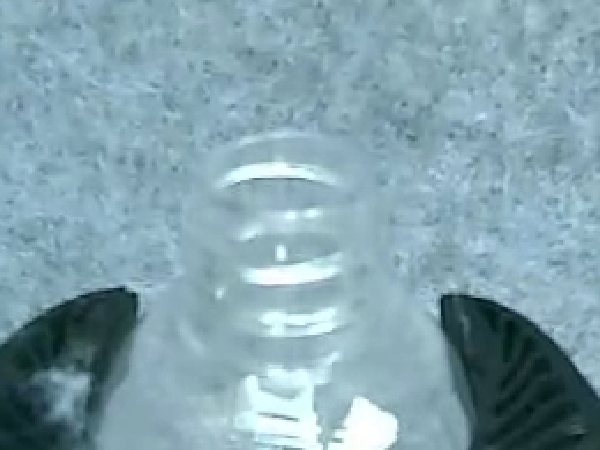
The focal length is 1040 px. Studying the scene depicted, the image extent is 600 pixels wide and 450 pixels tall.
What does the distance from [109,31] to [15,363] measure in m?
0.098

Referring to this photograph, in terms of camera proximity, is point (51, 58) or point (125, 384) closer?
point (125, 384)

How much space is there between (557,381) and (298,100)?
0.103m

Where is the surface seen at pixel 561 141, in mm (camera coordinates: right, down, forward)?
(51, -16, 201)

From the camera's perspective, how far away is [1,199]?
0.204 meters

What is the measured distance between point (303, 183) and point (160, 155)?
0.028 m

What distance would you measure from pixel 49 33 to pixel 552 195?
4.01 inches

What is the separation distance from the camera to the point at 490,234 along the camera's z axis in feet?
0.683

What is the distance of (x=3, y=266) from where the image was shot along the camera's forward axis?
0.209 m

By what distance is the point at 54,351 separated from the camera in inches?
4.35

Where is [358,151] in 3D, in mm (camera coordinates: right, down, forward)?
(11, -14, 201)

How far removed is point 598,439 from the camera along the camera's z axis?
0.098 meters

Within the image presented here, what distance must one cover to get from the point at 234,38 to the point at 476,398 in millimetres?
105

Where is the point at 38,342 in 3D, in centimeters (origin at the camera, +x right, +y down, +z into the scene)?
(-2.7, 1.2, 11.2)

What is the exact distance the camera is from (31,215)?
205 millimetres

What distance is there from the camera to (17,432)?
10.0 centimetres

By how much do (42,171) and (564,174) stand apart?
0.334ft

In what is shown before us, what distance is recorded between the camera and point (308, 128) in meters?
0.199

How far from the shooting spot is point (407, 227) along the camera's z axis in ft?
0.681
